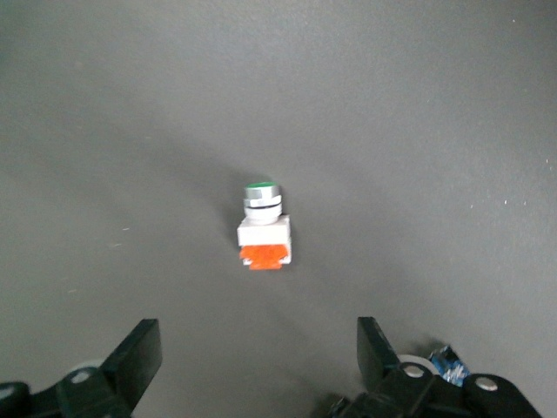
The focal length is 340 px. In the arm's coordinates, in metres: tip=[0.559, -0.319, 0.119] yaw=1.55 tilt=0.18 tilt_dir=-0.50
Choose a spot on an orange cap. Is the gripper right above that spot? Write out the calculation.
Orange cap: pixel (264, 235)
Where the gripper would land: (277, 263)
Error right in the image ≈ -0.009 m
Error up in the image ≈ 0.022 m
Image right, in the arm's axes = (cos(yaw), sin(yaw)) = (cos(1.55), sin(1.55)) = (0.021, 1.000)
Image up, in the arm's axes = (-sin(yaw), cos(yaw)) = (-1.000, 0.021)
Move = error right × image right + error up × image up = -0.009 × (0.021, 1.000) + 0.022 × (-1.000, 0.021) = (-0.022, -0.009) m
Goal = tip + move = (0.559, -0.319) + (-0.022, -0.009) = (0.537, -0.328) m
Distance to move = √((-0.022)² + (-0.009)²) = 0.024 m
Lined up (within 0.02 m)? 0.024 ≥ 0.02, so no
